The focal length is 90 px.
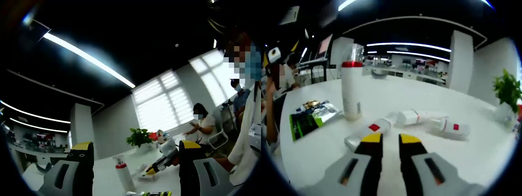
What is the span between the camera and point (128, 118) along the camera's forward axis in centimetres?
295.2

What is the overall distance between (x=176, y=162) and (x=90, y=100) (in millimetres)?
3159

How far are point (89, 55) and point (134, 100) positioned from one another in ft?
6.949

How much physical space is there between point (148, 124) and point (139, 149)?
1628mm

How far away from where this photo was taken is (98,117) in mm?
3796

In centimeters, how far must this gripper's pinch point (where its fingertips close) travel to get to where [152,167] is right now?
35.4

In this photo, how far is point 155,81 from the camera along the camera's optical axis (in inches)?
110.76

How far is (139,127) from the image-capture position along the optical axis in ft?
8.720

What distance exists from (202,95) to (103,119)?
12.579ft

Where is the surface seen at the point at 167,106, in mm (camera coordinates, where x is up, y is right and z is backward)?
(-86, 959, -2414)

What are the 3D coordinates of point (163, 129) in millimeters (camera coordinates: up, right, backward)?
(-775, 833, -2305)

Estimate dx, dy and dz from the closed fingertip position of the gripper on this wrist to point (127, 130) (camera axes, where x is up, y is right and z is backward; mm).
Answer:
(-881, -231, -2711)

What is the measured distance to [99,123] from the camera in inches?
143.03

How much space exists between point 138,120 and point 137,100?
717 mm

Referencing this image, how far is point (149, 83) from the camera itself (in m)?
2.916

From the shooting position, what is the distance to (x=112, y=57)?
79.82 inches

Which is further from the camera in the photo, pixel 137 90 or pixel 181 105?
pixel 137 90

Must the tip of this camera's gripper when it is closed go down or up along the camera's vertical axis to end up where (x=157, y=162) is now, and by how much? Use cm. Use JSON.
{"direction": "down", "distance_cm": 24.7}

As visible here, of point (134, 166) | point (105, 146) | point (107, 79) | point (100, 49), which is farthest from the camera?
point (105, 146)

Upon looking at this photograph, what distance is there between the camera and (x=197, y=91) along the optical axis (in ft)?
6.415

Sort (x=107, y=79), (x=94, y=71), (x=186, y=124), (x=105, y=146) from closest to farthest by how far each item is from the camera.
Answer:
(x=186, y=124), (x=94, y=71), (x=107, y=79), (x=105, y=146)

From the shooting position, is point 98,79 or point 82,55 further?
point 98,79

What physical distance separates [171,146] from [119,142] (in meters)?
2.897

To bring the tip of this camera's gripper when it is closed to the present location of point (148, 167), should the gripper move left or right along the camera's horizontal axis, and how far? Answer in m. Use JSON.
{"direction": "right", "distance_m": 0.089}

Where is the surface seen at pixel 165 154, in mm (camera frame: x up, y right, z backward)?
(-231, 140, -324)

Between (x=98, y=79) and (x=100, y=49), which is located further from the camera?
(x=98, y=79)

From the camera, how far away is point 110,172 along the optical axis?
0.440 meters
